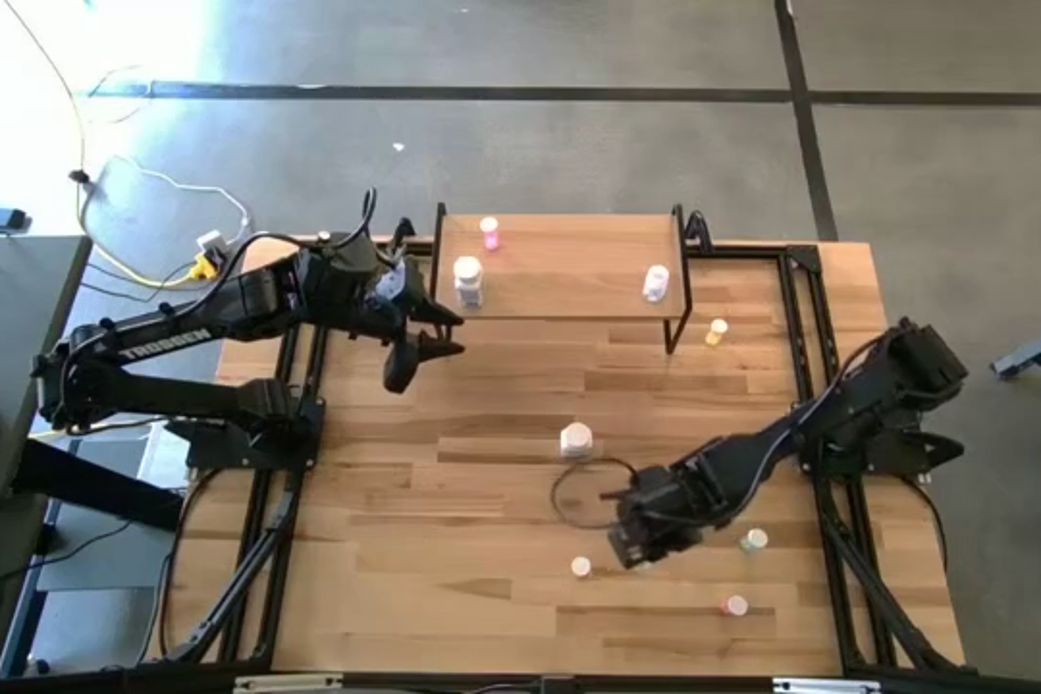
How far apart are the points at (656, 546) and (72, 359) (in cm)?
75.0
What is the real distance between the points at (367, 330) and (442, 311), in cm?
11.1
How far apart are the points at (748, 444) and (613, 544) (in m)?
0.24
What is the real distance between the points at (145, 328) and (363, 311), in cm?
23.2
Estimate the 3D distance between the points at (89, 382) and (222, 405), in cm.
19.1
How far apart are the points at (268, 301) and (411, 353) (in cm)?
16.8
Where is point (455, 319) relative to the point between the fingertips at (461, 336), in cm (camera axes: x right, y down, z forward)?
-0.8, -2.4, 0.2
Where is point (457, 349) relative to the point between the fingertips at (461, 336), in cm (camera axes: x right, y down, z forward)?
-0.2, 1.8, -2.3
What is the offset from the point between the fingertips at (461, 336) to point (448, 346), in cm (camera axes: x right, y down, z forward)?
-1.3, 1.3, -3.7
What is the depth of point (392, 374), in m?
0.74
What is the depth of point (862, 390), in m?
0.65
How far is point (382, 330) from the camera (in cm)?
77.0
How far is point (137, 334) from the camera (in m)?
0.67
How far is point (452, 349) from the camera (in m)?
0.82
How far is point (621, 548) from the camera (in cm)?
79.7
